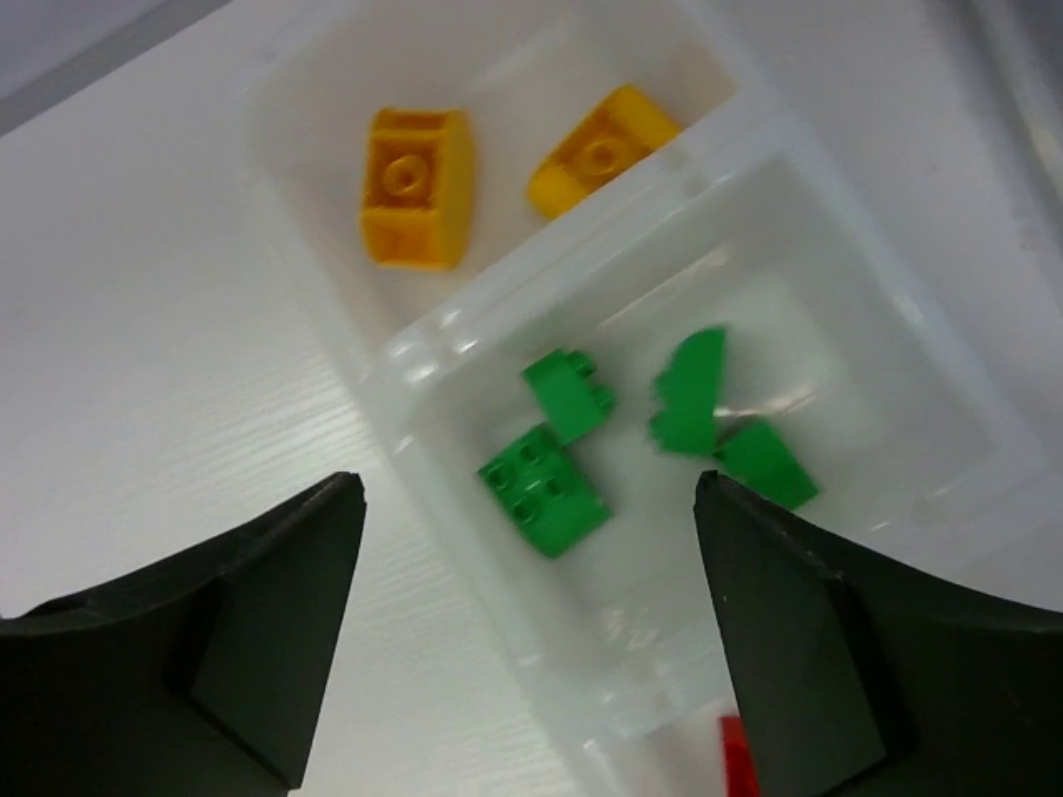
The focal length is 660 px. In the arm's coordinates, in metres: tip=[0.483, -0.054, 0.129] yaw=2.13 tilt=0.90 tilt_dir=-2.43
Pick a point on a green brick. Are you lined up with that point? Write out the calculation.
Green brick: pixel (537, 482)
Where the gripper would land if lowered straight down: (587, 456)
Gap right in the image ≈ -0.017 m
Gap up in the image ≈ -0.008 m
Image right, in the arm's axes = (cos(yaw), sin(yaw)) = (cos(2.13), sin(2.13)) = (-0.531, 0.848)
Image up, in the arm's axes = (-sin(yaw), cos(yaw)) = (-0.848, -0.531)
Move = gap right × image right + gap up × image up = -0.017 × (-0.531, 0.848) + (-0.008) × (-0.848, -0.531) = (0.016, -0.010) m
New position = tip + move = (0.483, -0.054) + (0.016, -0.010) = (0.499, -0.064) m
Distance to move = √(0.016² + (-0.010)²) = 0.019 m
Lined up (within 0.02 m)? 0.019 < 0.02, so yes
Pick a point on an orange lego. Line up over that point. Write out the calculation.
Orange lego: pixel (416, 216)
Where the gripper would land if lowered straight down: (587, 456)
Gap right in the image ≈ -0.057 m
Gap up in the image ≈ 0.090 m
Image right, in the arm's axes = (cos(yaw), sin(yaw)) = (cos(2.13), sin(2.13)) = (-0.531, 0.848)
Image up, in the arm's axes = (-sin(yaw), cos(yaw)) = (-0.848, -0.531)
Move = gap right × image right + gap up × image up = -0.057 × (-0.531, 0.848) + 0.090 × (-0.848, -0.531) = (-0.046, -0.096) m
New position = tip + move = (0.483, -0.054) + (-0.046, -0.096) = (0.437, -0.150) m
Distance to move = √((-0.046)² + (-0.096)²) = 0.106 m
Already lined up (within 0.02 m)? 0.106 ≥ 0.02, so no
